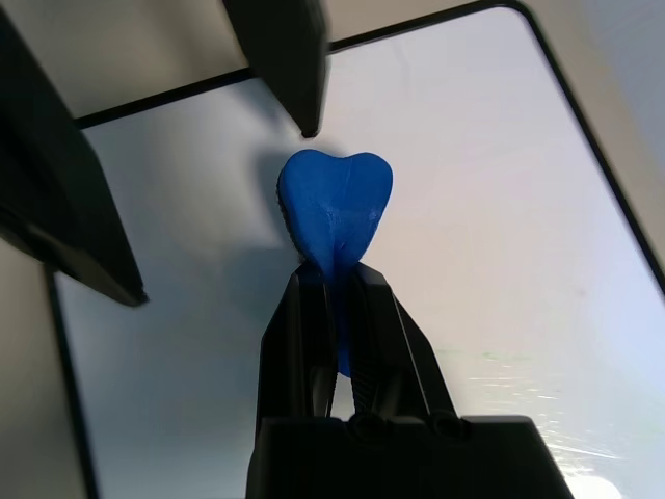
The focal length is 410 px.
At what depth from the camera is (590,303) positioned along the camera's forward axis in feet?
0.554

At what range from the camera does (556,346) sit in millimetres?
165

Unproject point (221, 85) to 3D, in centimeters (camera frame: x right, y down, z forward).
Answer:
(-4.9, -7.6, 19.0)

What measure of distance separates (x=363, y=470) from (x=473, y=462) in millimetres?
17

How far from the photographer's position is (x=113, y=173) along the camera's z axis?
0.181 metres

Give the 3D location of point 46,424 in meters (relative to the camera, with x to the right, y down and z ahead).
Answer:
(-0.112, 0.070, 0.162)

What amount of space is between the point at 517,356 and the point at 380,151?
0.337ft

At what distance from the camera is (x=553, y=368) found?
0.164 m

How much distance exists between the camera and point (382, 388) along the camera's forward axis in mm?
88

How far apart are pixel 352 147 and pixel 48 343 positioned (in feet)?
0.503

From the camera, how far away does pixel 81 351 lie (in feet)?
0.549

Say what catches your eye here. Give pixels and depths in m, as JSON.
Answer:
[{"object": "eraser", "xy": [335, 203], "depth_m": 0.128}]

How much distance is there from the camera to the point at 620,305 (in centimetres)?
16.9

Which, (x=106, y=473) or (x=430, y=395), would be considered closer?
(x=430, y=395)

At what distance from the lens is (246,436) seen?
16.1 cm

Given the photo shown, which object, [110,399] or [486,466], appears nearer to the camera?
[486,466]

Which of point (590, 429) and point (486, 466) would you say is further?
point (590, 429)

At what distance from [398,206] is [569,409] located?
0.349 feet
